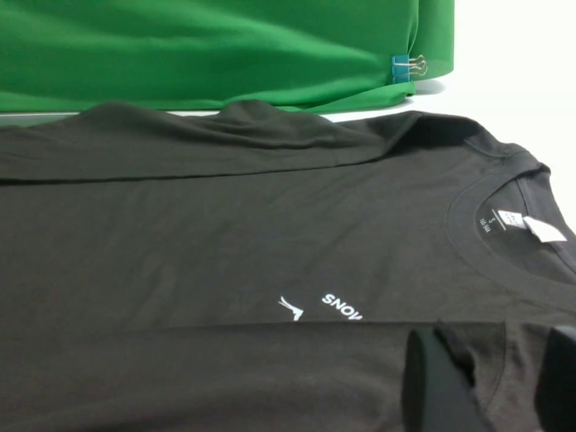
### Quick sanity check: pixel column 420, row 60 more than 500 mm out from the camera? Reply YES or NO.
YES

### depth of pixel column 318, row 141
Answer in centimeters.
56.2 cm

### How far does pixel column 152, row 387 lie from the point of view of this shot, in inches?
11.9 in

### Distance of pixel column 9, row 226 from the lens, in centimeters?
44.5 cm

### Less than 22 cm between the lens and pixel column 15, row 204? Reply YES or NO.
NO

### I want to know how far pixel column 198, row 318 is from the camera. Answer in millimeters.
348 mm

